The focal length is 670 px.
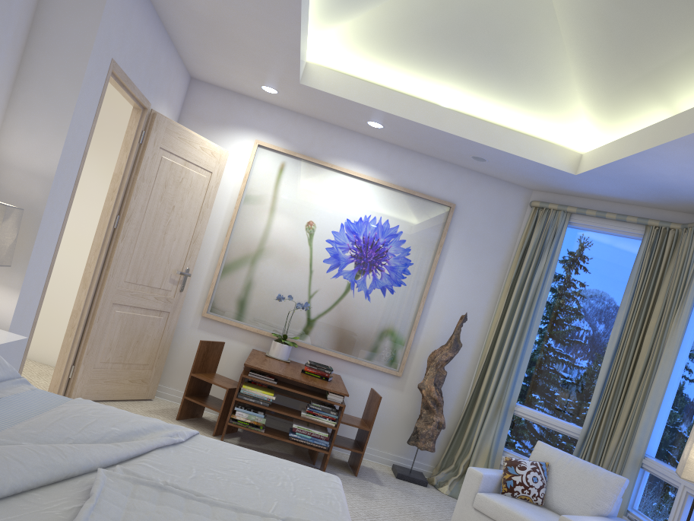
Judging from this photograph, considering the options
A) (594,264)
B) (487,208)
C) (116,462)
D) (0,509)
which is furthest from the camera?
(487,208)

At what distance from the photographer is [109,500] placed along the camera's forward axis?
1.69m

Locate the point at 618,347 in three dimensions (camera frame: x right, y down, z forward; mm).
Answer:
(1946, 624, 4849)

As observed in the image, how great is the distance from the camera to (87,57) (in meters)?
3.26

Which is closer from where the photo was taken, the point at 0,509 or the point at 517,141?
the point at 0,509

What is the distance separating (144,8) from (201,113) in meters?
1.57

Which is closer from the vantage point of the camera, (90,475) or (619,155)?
(90,475)

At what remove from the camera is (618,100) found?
165 inches

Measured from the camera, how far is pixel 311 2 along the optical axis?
3.97 m

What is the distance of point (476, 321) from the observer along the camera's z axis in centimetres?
551

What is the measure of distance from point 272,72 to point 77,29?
153 centimetres

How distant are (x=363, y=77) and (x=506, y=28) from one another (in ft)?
3.35

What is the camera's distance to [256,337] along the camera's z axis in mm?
5369

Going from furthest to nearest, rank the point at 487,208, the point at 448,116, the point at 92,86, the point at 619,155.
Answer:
the point at 487,208 → the point at 448,116 → the point at 619,155 → the point at 92,86

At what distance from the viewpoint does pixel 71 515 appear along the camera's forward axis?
1606mm

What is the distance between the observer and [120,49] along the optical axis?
3.64 meters

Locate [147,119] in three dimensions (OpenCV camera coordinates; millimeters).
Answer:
(-1325, -928, 4503)

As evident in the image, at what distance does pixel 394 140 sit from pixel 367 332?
5.03ft

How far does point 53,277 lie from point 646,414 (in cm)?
445

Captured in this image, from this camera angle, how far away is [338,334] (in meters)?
5.41

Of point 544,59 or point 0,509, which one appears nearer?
point 0,509

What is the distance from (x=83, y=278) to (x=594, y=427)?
3.68m

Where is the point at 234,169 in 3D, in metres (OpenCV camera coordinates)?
(-0.89, -0.71, 5.39)
